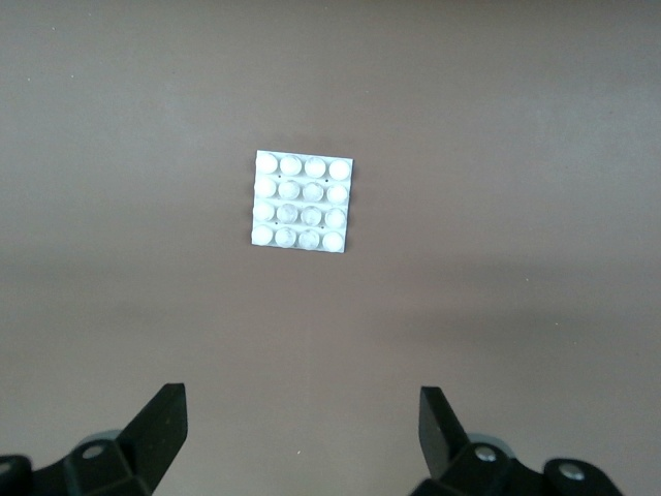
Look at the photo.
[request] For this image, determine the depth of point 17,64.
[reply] Around 52.6 cm.
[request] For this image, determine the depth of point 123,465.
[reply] Around 10.7 cm.
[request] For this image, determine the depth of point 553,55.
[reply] Around 50.2 cm.
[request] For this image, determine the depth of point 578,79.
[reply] Around 50.5 cm.
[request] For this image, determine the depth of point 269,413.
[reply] Around 59.8 cm.
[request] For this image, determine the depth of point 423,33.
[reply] Around 50.3 cm.
